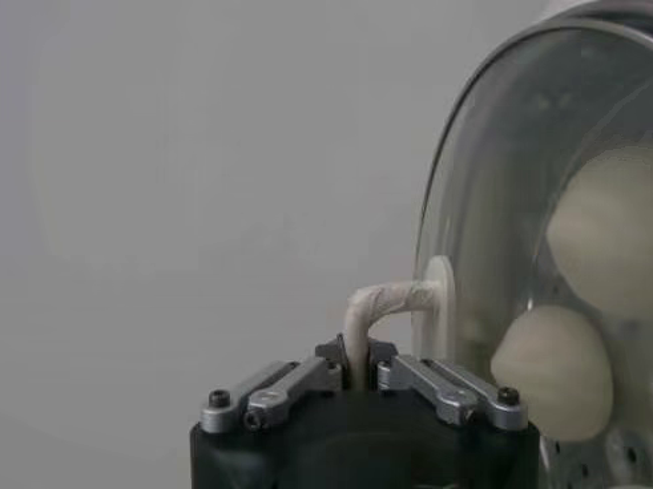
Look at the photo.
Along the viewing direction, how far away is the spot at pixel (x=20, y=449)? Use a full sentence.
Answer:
The distance from the camera to the spot at pixel (x=20, y=449) is 48.6 cm.
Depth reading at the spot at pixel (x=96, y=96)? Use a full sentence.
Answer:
The distance from the camera to the spot at pixel (x=96, y=96) comes out to 49.3 cm.
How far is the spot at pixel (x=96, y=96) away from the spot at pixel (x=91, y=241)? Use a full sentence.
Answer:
The spot at pixel (x=96, y=96) and the spot at pixel (x=91, y=241) sit about 16.4 cm from each other.
